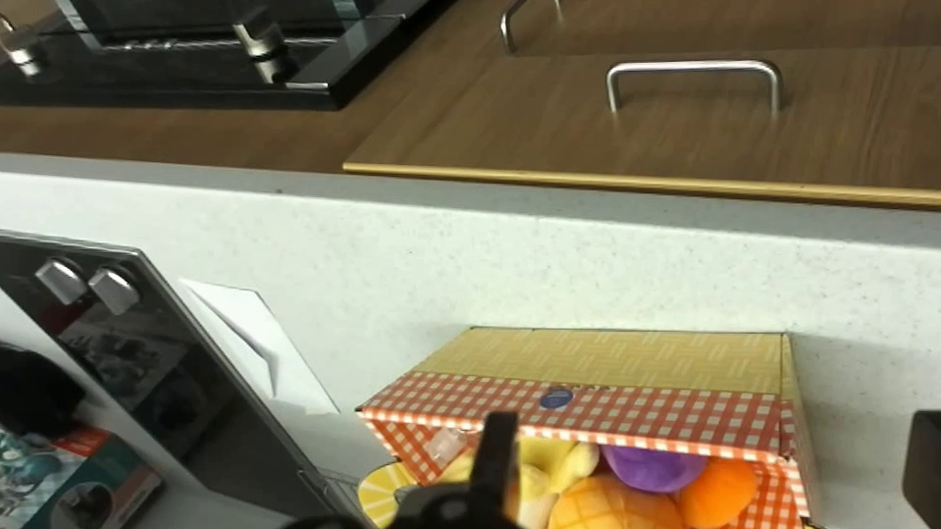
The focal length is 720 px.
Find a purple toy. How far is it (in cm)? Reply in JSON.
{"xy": [653, 468], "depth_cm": 41.2}
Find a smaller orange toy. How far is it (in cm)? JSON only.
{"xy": [717, 494], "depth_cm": 44.5}
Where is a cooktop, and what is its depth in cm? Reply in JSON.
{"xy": [156, 354], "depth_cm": 77.3}
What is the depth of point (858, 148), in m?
0.387
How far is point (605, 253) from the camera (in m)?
0.403
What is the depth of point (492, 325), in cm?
49.4
